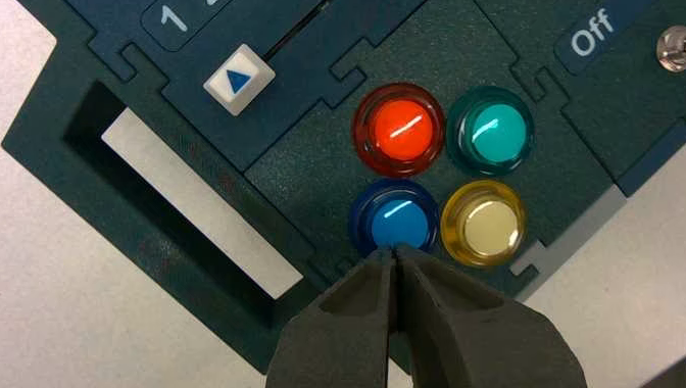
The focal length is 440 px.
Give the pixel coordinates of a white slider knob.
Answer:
(238, 81)

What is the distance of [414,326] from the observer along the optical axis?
0.111 metres

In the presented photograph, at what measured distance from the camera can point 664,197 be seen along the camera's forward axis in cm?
26.5

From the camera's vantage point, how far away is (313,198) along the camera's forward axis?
0.157m

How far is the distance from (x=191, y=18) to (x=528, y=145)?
0.123 metres

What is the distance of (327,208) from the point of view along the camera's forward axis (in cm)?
15.8

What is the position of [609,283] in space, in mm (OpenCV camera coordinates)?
(169, 57, 271)

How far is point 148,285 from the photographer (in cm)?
24.4

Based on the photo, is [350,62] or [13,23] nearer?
[350,62]

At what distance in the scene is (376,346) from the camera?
0.249 feet

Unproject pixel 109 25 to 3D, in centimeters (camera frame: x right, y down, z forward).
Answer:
(-7.3, -5.3, 14.2)

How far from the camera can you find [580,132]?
0.533ft

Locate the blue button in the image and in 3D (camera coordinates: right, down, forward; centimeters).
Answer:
(398, 220), at (1.9, 0.9, 15.2)

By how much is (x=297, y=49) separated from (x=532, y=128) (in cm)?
8.8

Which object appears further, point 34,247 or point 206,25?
point 34,247

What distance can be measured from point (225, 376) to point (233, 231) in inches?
3.33

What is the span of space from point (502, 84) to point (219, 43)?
0.099 meters

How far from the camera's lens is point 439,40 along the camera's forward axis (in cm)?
15.2

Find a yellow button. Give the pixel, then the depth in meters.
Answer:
(484, 224), 0.156 meters

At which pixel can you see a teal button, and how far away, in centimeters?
(490, 130), 15.0 centimeters

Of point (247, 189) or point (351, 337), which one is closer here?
point (351, 337)

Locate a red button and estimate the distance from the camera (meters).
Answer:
(398, 128), 0.147 meters
